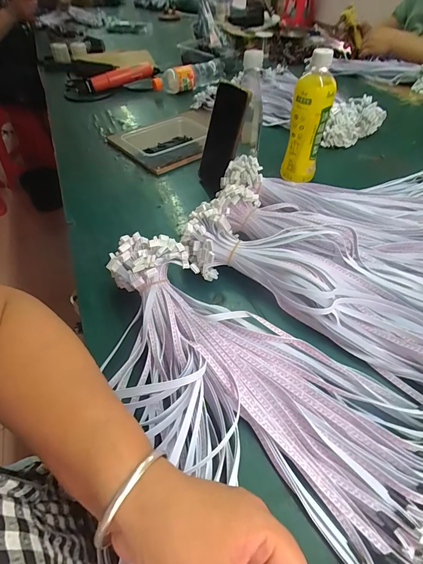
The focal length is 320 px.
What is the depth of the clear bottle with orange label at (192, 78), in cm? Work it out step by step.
Endpoints: (152, 86), (224, 68)
Physical size: about 23.2 cm
Size in the image = sqrt((224 - 152)^2 + (86 - 68)^2) = 74 px
Depth = focal length * physical size / size in the image = 320 * 23.2 / 74 = 100.3 cm
